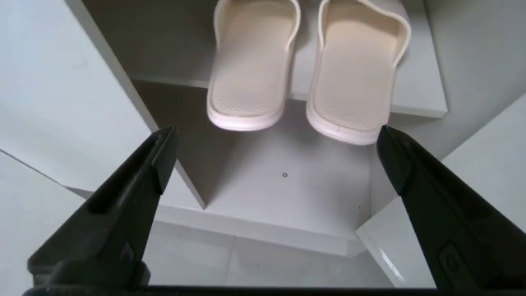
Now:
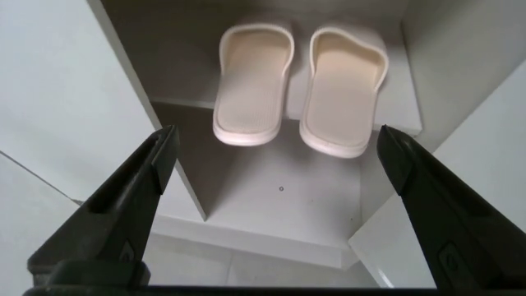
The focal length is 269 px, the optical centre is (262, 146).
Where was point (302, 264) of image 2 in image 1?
[306, 251]
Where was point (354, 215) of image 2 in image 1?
[363, 204]
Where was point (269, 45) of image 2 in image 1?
[272, 14]
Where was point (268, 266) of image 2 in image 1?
[271, 254]
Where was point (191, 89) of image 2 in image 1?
[183, 66]
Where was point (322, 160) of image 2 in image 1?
[331, 145]
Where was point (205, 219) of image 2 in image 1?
[203, 208]
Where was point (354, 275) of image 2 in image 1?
[361, 262]
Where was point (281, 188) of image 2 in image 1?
[285, 174]
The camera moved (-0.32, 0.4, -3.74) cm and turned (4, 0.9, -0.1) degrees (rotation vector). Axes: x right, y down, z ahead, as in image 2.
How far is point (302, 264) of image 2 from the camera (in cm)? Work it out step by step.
In image 1: (306, 251)
Lens distortion: small
With the camera's turn undone = (306, 251) rotated by (-4, -0.9, 0.1) degrees = (303, 273)
Parallax in y = 273 - 264 = 9 px, too small to triangulate
Depth by eye ≈ 60.3 cm
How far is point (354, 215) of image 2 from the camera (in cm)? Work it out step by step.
In image 1: (363, 204)
Lens distortion: small
With the camera's turn undone = (363, 204) rotated by (-4, -0.9, 0.1) degrees = (360, 224)
Parallax in y = 224 - 215 = 9 px, too small to triangulate
Depth by eye ≈ 49.4 cm
